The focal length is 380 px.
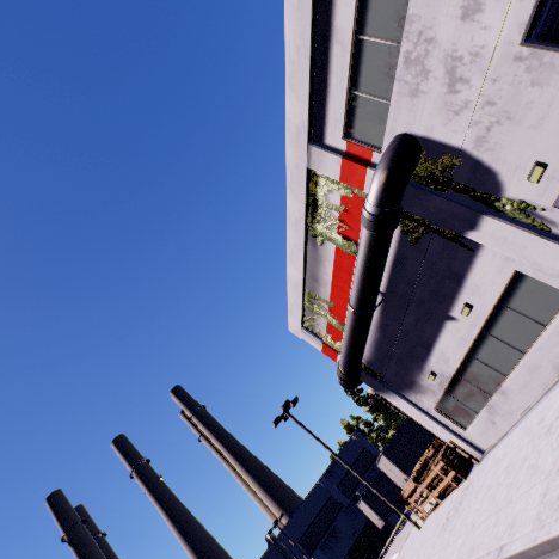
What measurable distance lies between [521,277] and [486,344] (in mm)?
3299

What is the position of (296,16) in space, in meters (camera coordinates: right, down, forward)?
(0.53, -7.64, 10.61)

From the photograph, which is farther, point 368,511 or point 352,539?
point 352,539

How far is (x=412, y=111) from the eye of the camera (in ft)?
33.5

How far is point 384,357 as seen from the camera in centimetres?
1790

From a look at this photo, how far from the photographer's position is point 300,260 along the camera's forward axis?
17609mm

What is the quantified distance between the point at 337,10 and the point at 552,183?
23.4 ft

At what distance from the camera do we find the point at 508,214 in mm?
10058

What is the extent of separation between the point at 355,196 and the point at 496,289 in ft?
17.7

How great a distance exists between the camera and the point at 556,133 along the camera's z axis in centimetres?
830

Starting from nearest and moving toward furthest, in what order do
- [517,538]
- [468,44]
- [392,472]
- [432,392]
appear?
[517,538]
[468,44]
[432,392]
[392,472]

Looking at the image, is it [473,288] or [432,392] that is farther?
[432,392]

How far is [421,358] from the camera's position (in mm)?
16104

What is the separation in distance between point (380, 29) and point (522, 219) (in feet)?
20.4

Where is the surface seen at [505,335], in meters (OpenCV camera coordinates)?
(7.47, 1.78, 12.61)

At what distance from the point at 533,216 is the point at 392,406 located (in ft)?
153

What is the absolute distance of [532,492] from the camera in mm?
8084

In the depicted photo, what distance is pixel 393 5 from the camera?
29.8 ft

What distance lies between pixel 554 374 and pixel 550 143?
7.41m

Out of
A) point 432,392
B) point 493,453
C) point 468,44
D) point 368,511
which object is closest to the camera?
point 468,44

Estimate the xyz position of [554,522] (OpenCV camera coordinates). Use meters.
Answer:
(4.38, 3.82, 6.25)

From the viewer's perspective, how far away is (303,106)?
40.5 ft

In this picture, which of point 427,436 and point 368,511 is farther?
point 368,511
